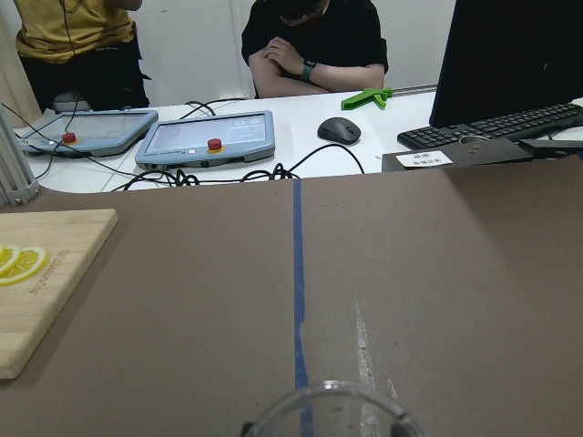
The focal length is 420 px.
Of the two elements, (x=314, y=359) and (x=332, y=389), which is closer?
(x=332, y=389)

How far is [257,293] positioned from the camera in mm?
416

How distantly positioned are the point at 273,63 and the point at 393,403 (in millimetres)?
1228

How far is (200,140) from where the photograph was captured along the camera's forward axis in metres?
0.93

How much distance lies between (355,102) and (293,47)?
0.36 metres

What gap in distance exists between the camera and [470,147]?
0.73 metres

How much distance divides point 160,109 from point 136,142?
0.761 feet

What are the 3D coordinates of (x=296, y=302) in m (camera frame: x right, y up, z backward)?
(0.004, -0.082, -0.403)

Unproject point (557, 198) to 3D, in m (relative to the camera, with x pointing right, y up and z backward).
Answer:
(0.327, 0.024, -0.519)

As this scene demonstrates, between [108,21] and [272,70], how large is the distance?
2.097 feet

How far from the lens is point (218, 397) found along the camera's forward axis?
32.4cm

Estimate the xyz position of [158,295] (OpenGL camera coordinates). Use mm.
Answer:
(-134, -79, -423)

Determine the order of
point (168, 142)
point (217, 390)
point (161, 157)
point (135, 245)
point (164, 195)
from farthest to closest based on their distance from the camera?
point (168, 142) → point (161, 157) → point (164, 195) → point (135, 245) → point (217, 390)

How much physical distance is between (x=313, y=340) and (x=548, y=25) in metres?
0.55

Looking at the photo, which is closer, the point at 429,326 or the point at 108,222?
the point at 429,326

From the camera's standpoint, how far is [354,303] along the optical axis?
0.40 meters

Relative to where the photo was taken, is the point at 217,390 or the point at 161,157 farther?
the point at 161,157

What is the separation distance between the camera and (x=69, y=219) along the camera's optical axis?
0.52m

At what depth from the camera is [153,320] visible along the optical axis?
0.39m

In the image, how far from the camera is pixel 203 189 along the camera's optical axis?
0.60m

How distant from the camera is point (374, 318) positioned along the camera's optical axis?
380 mm

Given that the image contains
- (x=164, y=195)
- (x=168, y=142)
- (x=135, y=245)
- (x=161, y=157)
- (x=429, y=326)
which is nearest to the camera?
(x=429, y=326)

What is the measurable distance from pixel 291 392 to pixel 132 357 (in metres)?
0.14
